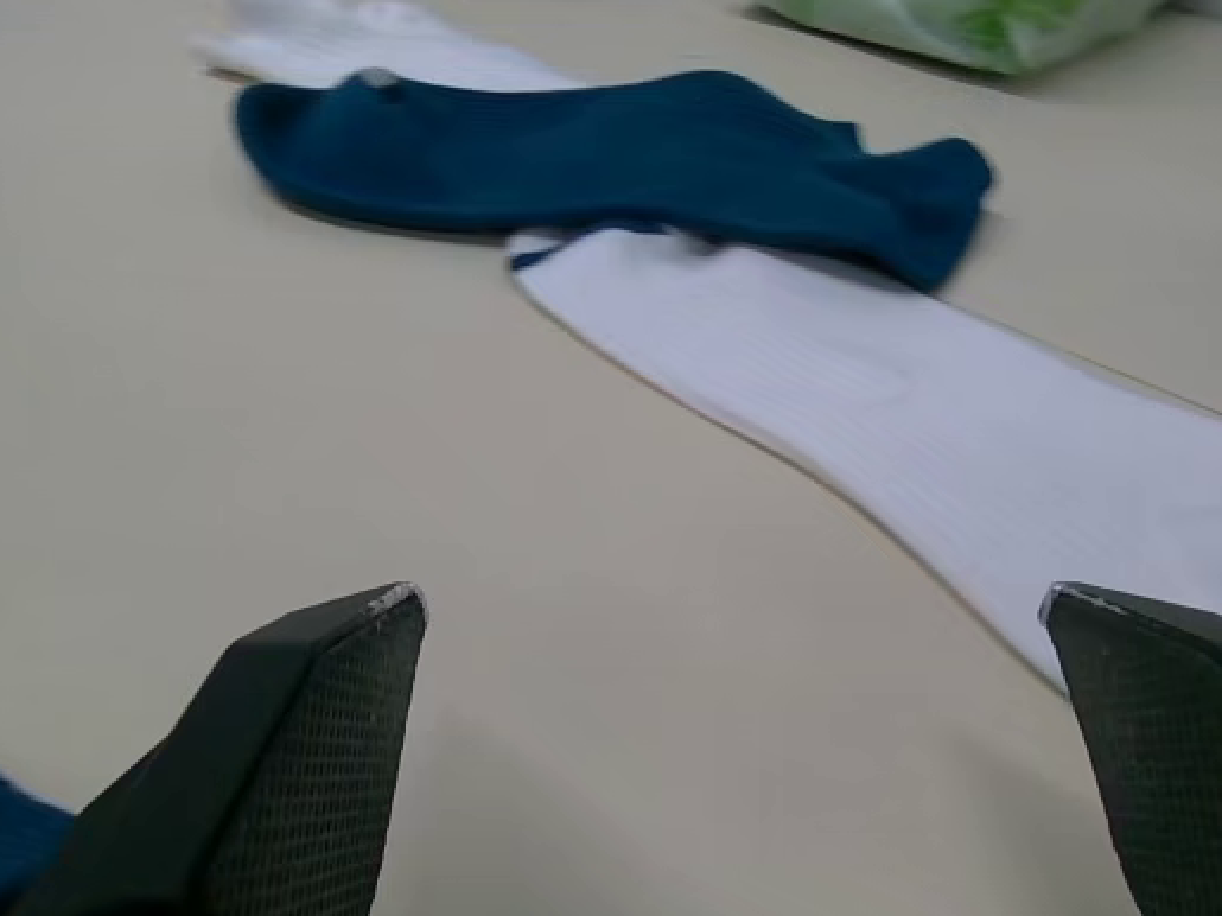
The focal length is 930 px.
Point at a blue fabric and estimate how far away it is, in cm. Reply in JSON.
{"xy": [696, 153], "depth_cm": 25.3}
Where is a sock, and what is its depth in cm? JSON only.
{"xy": [1023, 473], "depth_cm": 17.8}
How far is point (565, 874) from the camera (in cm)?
10.1
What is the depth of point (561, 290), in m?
0.216
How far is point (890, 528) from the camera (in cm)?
16.8
